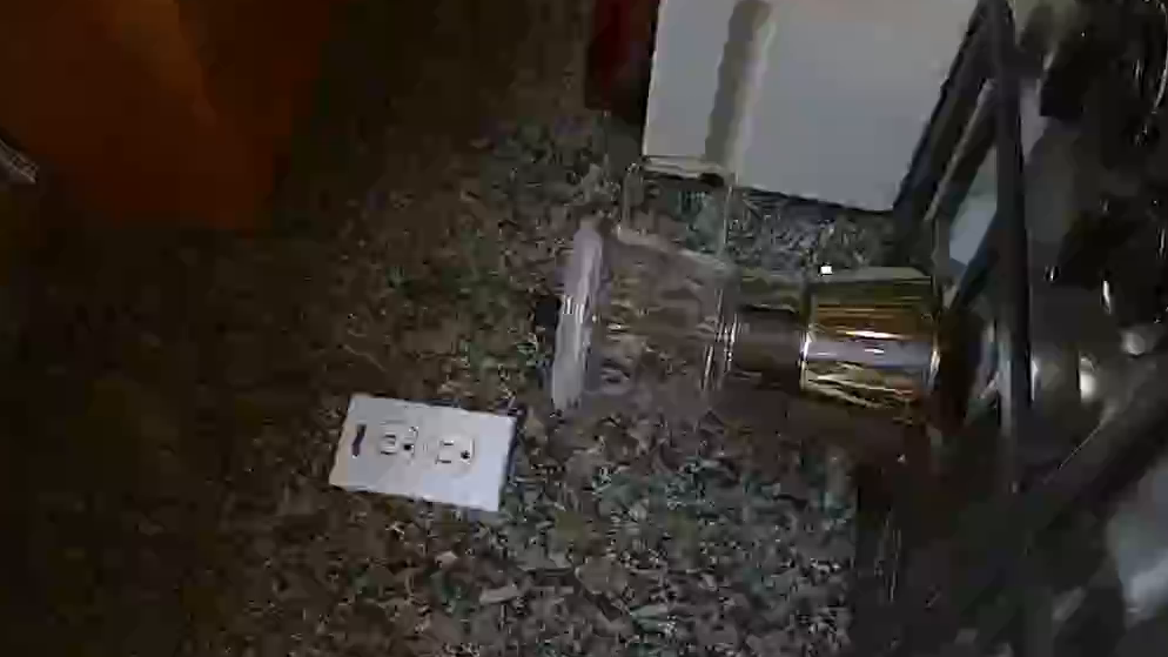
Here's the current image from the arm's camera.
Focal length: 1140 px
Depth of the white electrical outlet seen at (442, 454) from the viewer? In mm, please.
754

